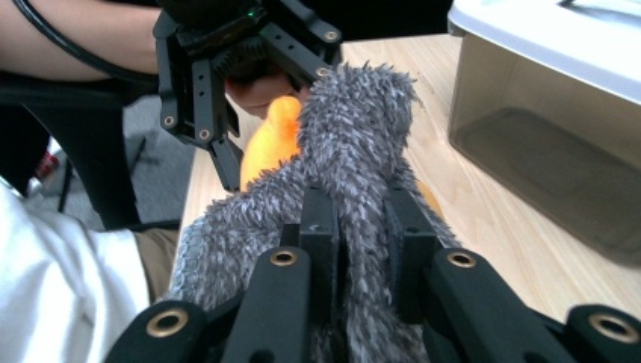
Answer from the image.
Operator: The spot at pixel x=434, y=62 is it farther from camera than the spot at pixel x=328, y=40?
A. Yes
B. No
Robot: A. Yes
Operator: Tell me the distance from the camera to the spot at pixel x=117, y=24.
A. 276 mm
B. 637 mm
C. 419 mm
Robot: A. 276 mm
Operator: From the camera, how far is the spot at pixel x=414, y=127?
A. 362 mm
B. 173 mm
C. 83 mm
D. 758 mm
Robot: A. 362 mm
